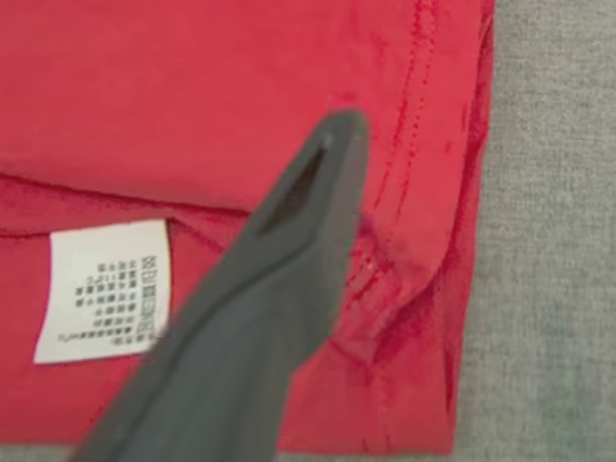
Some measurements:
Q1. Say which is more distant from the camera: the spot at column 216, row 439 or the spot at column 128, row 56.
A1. the spot at column 128, row 56

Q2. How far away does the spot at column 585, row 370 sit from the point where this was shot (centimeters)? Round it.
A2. 17 cm

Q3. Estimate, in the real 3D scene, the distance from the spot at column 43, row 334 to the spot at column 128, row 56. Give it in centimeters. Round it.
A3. 6 cm

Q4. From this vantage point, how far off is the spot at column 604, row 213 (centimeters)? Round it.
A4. 18 cm

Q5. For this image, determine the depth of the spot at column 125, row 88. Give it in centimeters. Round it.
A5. 19 cm

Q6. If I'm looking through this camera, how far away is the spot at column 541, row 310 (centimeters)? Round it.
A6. 17 cm

